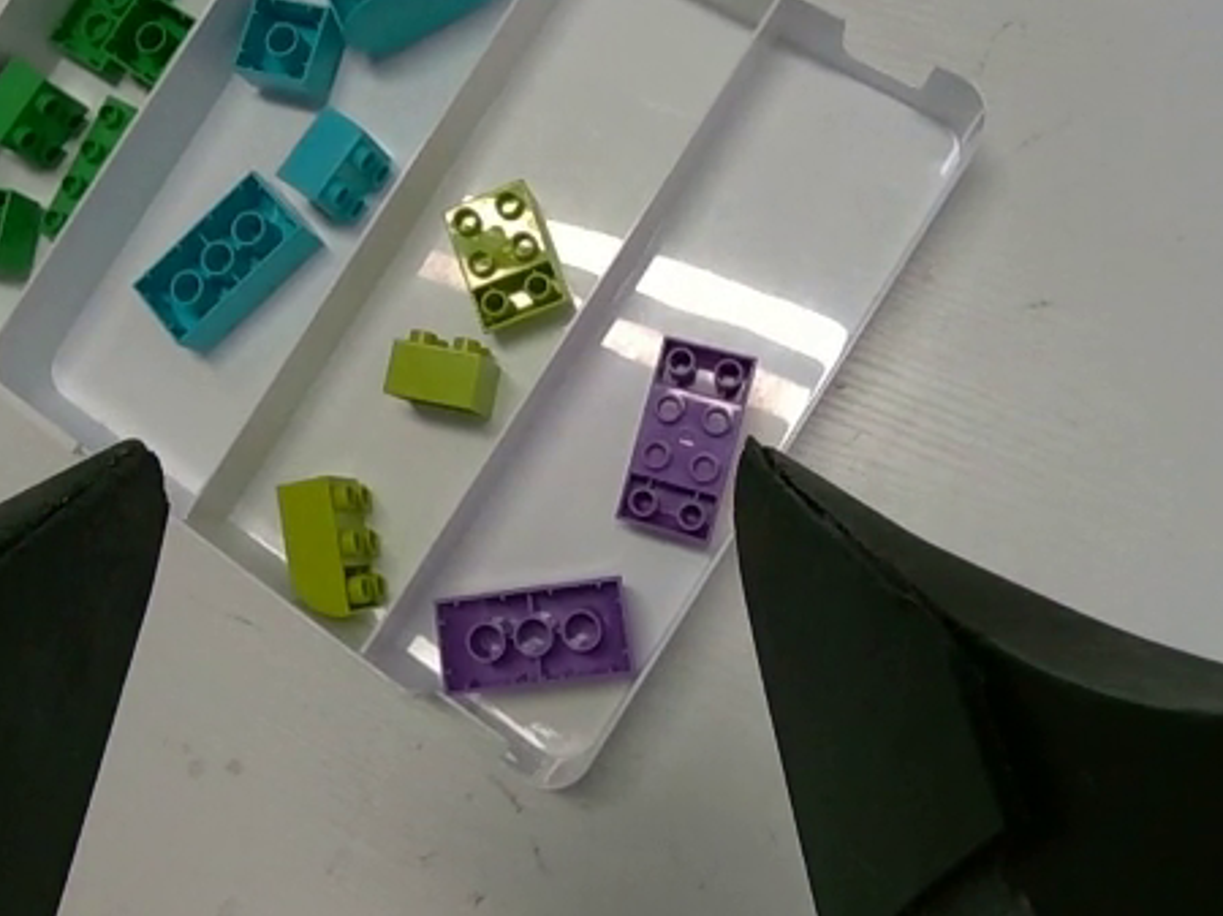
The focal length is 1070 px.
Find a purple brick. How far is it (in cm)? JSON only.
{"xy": [531, 634], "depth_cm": 35.3}
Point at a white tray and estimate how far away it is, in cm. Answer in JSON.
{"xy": [737, 183], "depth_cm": 38.0}
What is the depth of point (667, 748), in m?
0.357
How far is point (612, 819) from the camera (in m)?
0.357
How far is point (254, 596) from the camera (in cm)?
40.0
